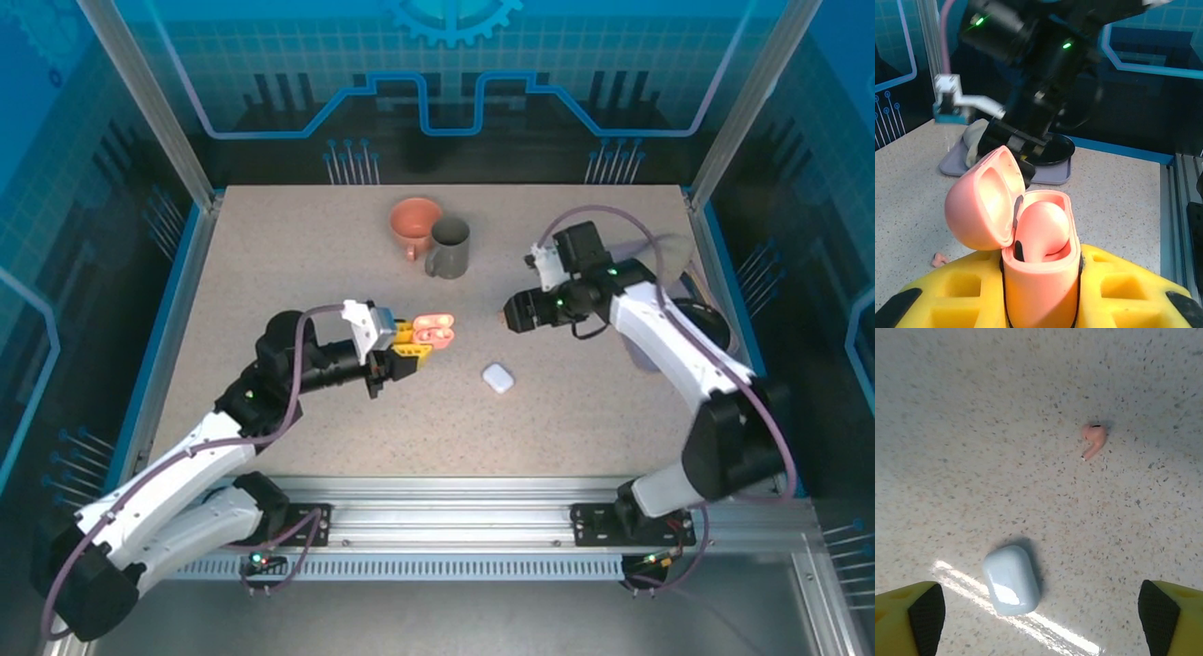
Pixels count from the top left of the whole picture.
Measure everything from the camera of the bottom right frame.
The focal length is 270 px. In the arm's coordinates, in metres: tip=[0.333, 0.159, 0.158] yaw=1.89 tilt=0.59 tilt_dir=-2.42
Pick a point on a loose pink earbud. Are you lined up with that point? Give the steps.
Loose pink earbud: at (1093, 439)
Spot straight below the gripper: (1082, 546)
Offset right in the image ≈ 0.013 m
Offset up in the image ≈ 0.090 m
Image right, in the arm's axes = (cos(yaw), sin(yaw)) = (cos(1.89), sin(1.89)) = (-0.314, 0.949)
Image up, in the arm's axes = (-sin(yaw), cos(yaw)) = (-0.949, -0.314)
Move = offset right × image right + offset up × image up = 0.013 × (-0.314, 0.949) + 0.090 × (-0.949, -0.314) = (-0.089, -0.016) m
New position = tip + move = (0.333, 0.159) + (-0.089, -0.016) = (0.244, 0.143) m
Length of the move = √((-0.089)² + (-0.016)²) = 0.090 m
Lined up (within 0.02 m)? 0.090 ≥ 0.02, so no
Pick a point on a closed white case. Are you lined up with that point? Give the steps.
Closed white case: at (1011, 579)
Spot straight below the gripper: (1082, 546)
Offset right in the image ≈ -0.058 m
Offset up in the image ≈ -0.026 m
Image right, in the arm's axes = (cos(yaw), sin(yaw)) = (cos(1.89), sin(1.89)) = (-0.314, 0.949)
Image up, in the arm's axes = (-sin(yaw), cos(yaw)) = (-0.949, -0.314)
Move = offset right × image right + offset up × image up = -0.058 × (-0.314, 0.949) + (-0.026) × (-0.949, -0.314) = (0.043, -0.047) m
New position = tip + move = (0.333, 0.159) + (0.043, -0.047) = (0.376, 0.112) m
Length of the move = √(0.043² + (-0.047)²) = 0.064 m
Lined up (within 0.02 m)? 0.064 ≥ 0.02, so no
